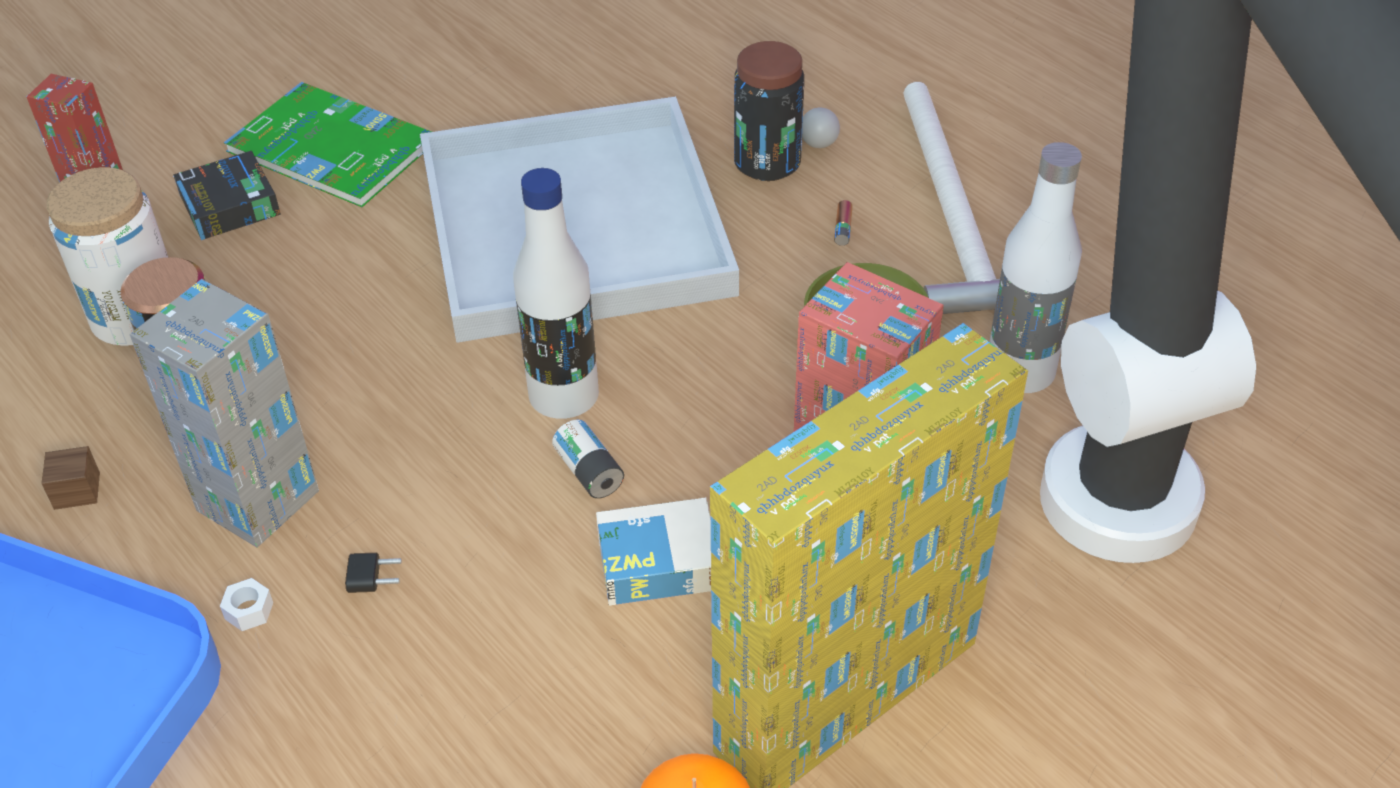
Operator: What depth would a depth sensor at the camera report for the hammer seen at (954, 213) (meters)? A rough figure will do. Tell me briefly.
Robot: Close to 1.5 m.
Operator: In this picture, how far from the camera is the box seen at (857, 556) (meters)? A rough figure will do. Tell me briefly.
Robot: 1.0 m or so.
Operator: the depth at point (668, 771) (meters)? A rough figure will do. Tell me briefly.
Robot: 1.0 m.
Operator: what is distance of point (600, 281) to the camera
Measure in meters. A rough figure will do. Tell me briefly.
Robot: About 1.5 m from the camera.
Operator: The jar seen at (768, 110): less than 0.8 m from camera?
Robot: No.
